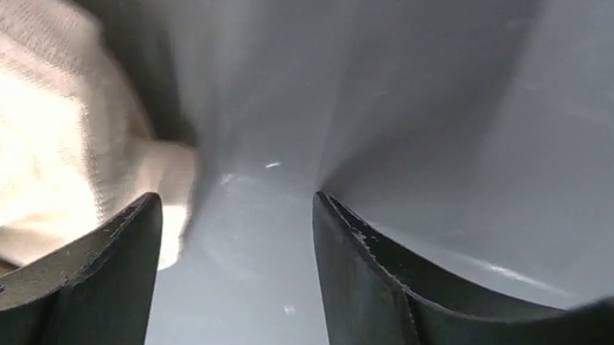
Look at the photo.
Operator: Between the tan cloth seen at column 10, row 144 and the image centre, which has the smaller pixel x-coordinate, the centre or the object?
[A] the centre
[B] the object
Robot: B
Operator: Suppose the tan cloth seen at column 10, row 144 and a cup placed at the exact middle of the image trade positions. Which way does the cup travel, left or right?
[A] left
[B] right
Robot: A
